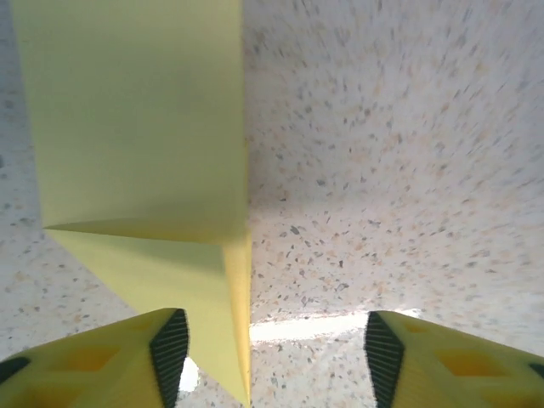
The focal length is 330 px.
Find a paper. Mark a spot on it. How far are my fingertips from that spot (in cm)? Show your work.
Where the fingertips would meet: at (276, 325), depth: about 9.3 cm
Paper: at (134, 81), depth: about 14.5 cm
Forward = object depth - fingertip depth = 14.5 - 9.3 = 5.2 cm
Right of the fingertips: about -6.2 cm
Down from the fingertips: about -8.8 cm
Total distance = sqrt(forward^2 + right^2 + down^2) = sqrt(5.2^2 + (-6.2)^2 + (-8.8)^2) = 12.0 cm
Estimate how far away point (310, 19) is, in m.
0.152
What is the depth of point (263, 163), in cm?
15.7
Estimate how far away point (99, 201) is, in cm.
15.0
